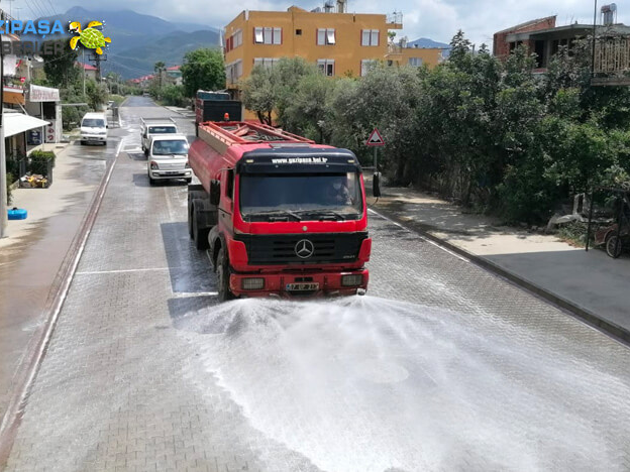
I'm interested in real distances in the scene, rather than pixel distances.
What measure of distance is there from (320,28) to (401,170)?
122 ft

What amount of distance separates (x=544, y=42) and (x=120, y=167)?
2357cm

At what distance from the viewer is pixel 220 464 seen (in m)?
6.67

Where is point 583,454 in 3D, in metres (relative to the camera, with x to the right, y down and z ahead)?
(2.52, 2.05, 6.88)

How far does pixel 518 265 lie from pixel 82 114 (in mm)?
58464

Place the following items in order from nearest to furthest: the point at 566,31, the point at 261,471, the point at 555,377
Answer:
the point at 261,471, the point at 555,377, the point at 566,31

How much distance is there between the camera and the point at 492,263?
15594 millimetres

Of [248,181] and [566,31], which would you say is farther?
[566,31]

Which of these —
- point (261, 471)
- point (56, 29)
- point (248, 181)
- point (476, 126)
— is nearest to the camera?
point (261, 471)

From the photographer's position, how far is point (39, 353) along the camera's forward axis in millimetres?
9977

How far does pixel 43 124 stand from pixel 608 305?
20.7 meters

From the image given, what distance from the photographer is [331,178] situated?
11423mm

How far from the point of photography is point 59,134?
48.8 m

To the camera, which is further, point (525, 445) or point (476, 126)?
point (476, 126)

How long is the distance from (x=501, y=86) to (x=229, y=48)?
55562 millimetres

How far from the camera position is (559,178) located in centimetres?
1859

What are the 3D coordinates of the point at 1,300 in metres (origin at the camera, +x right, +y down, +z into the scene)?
(-5.41, 1.11, 12.58)

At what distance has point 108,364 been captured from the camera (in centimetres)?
943

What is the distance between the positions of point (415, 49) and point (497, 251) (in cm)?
6576

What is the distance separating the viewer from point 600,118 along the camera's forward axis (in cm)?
2010

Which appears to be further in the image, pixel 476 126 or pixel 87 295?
pixel 476 126

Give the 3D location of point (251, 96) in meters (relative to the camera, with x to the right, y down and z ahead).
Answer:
(-4.52, -10.01, 52.29)

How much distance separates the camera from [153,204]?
2435cm
